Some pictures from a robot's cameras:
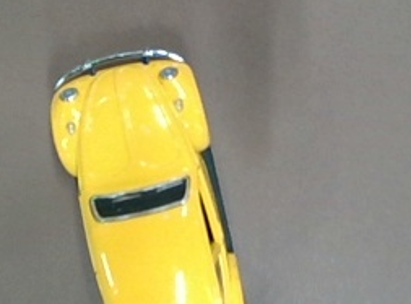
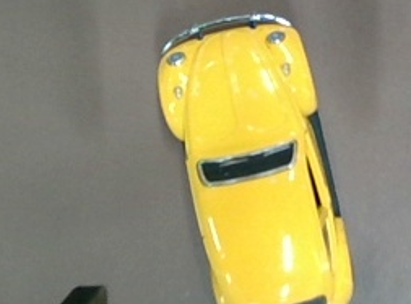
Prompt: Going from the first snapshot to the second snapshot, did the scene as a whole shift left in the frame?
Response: No

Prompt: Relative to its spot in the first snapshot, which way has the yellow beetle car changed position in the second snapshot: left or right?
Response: Right

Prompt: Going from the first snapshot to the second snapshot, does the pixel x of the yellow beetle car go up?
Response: Yes

